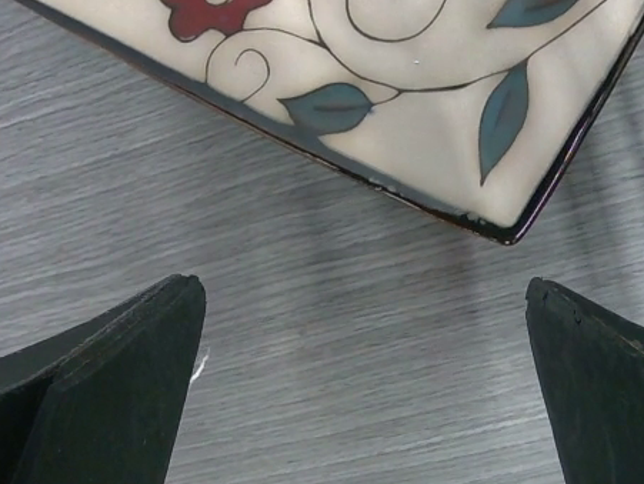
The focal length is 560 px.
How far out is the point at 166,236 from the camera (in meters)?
0.218

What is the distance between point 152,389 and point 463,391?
0.118m

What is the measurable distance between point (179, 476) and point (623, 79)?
0.219 metres

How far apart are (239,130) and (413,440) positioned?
5.09 inches

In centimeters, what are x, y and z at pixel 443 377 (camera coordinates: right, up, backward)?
(4.3, -4.8, -19.9)

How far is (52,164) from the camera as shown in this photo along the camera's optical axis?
22.6 centimetres

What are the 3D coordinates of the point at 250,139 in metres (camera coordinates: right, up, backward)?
(-0.026, 0.037, -0.206)

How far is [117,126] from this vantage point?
0.714 feet

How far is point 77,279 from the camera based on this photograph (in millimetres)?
229

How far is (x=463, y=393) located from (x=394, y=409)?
26 millimetres

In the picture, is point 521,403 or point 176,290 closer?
point 176,290

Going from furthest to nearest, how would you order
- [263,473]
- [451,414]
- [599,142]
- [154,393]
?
[263,473], [451,414], [599,142], [154,393]

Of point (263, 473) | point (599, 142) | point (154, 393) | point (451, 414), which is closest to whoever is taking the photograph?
point (154, 393)

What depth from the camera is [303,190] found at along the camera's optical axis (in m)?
0.203

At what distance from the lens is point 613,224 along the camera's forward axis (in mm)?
179

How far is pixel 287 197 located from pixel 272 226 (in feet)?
0.040

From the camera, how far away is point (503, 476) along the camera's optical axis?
19.7 centimetres

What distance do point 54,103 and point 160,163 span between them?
0.049 metres

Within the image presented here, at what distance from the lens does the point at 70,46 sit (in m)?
0.219

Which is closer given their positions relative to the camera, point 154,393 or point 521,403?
point 154,393

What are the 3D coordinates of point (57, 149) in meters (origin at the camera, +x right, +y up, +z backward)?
(-0.101, 0.036, -0.225)

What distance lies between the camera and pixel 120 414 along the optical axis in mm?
105

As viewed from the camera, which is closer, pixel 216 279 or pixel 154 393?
pixel 154 393
